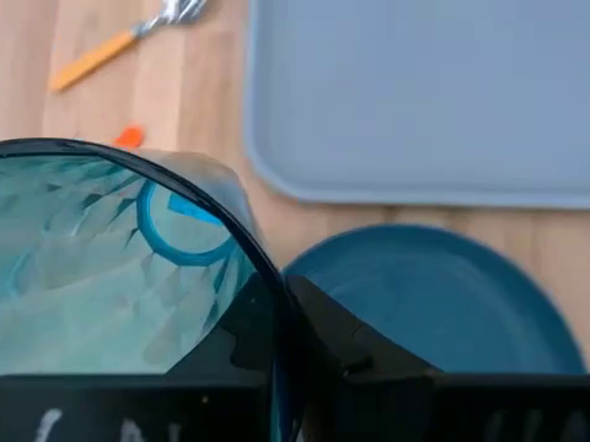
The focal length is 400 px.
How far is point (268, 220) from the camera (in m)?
0.349
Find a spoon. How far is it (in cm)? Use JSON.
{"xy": [177, 17], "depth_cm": 38.3}
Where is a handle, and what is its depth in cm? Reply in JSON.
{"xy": [95, 59], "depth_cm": 39.4}
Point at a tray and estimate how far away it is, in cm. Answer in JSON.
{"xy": [428, 102], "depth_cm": 34.1}
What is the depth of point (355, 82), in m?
0.353
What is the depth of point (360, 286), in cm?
32.5
